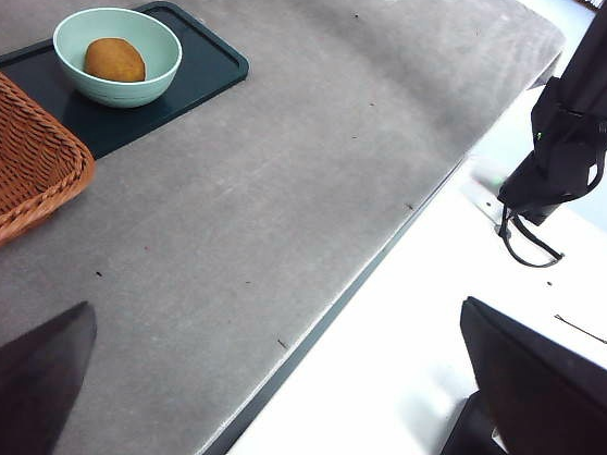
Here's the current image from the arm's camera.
Since the wicker basket @ 2,163 won't move, the fruit @ 113,60 must go to the left in the image to meet it.
The vertical direction in the picture that takes the wicker basket @ 2,163 to the fruit @ 113,60 is up.
The side of the image the wicker basket @ 2,163 must move toward to reach the teal bowl @ 149,36 is the right.
The way the teal bowl @ 149,36 must go, vertically in the frame, to land at the wicker basket @ 2,163 is down.
